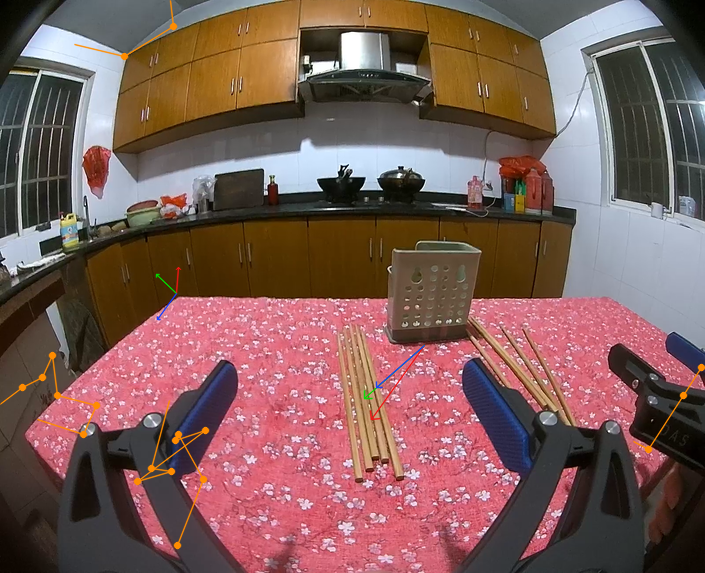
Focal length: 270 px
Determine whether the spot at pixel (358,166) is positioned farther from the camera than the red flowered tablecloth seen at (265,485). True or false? true
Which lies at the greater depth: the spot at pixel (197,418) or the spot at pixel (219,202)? the spot at pixel (219,202)
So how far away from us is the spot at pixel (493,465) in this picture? about 18.4 centimeters
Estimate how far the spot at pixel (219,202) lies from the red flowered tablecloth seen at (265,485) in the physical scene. about 208.5 centimeters
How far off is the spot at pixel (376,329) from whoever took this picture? about 44.4 centimeters
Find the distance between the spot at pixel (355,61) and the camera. about 136.1 centimeters
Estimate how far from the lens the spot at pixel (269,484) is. about 17.6 centimeters
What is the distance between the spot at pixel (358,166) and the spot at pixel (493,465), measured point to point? about 201.0 centimeters
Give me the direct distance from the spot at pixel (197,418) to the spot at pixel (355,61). about 203.3 centimeters
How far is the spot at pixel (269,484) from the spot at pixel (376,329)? about 30.5 centimeters
